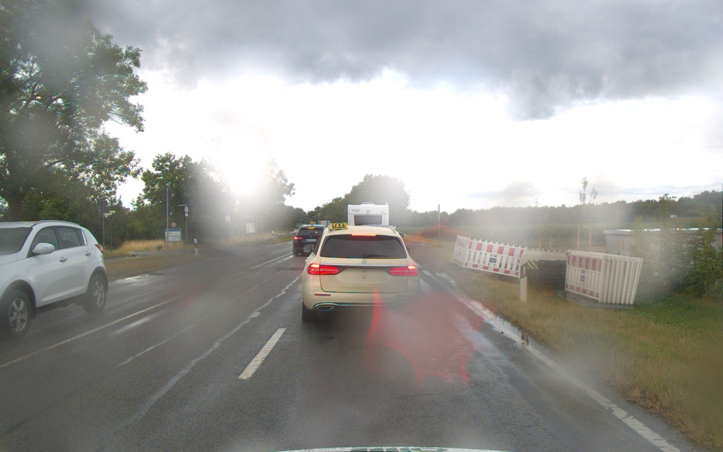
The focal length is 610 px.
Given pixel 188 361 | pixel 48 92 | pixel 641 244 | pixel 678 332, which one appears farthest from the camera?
pixel 48 92

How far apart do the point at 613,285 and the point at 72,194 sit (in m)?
67.4

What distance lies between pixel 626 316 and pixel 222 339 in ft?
24.7

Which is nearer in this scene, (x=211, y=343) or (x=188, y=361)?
(x=188, y=361)

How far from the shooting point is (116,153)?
110ft

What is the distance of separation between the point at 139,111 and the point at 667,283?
2404 cm

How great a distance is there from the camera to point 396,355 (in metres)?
8.49

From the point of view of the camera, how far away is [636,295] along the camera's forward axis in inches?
530

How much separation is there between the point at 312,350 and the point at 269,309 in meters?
3.69

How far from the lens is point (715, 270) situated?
42.4 ft

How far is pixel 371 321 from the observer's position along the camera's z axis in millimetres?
8577

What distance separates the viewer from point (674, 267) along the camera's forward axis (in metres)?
14.5

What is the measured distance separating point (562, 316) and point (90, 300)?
26.0 ft

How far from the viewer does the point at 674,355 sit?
22.2ft

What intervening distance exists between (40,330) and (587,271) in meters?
11.6

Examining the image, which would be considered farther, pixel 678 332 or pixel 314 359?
pixel 678 332

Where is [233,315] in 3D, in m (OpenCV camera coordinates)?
(-2.27, 1.50, 10.27)

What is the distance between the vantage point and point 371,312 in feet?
28.2

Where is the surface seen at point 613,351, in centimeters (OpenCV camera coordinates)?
(270, 135, 667)

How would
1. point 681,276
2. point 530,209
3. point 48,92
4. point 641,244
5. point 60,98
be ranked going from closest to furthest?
1. point 530,209
2. point 681,276
3. point 641,244
4. point 48,92
5. point 60,98

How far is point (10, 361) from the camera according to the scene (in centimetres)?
697

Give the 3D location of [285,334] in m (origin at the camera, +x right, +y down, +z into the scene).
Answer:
(-1.14, 1.49, 8.48)

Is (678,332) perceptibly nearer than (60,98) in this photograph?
Yes
